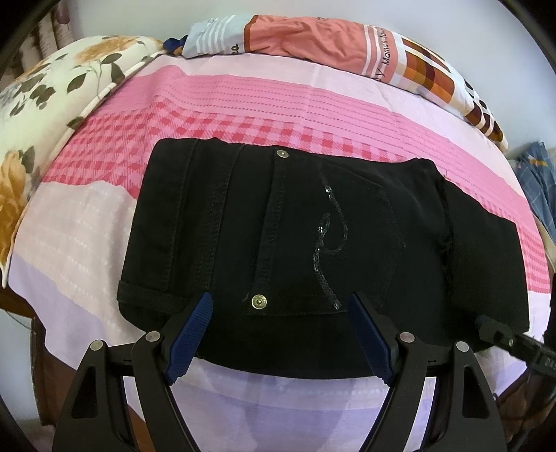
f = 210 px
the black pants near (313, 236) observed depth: 15.3 cm
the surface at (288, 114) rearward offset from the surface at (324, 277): 11.3 cm
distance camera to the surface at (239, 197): 14.6 cm
